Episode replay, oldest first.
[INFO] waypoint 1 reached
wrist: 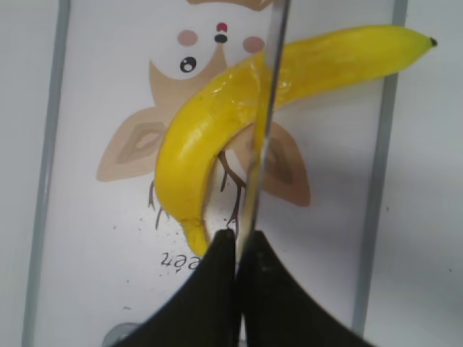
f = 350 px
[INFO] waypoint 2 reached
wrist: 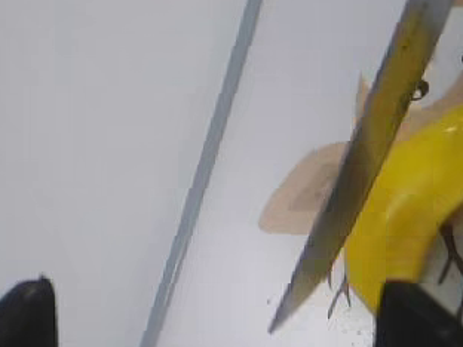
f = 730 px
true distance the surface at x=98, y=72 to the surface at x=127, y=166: 5.4 cm
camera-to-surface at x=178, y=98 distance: 36.6 cm
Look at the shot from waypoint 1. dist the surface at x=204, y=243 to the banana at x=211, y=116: 8.0 cm
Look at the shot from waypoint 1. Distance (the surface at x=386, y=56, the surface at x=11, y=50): 23.5 cm
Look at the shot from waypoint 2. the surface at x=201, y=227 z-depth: 35.2 cm
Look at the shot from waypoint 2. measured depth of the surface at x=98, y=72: 38.2 cm
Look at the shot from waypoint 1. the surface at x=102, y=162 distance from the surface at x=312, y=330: 19.8 cm
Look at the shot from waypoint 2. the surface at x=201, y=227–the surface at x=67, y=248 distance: 7.7 cm
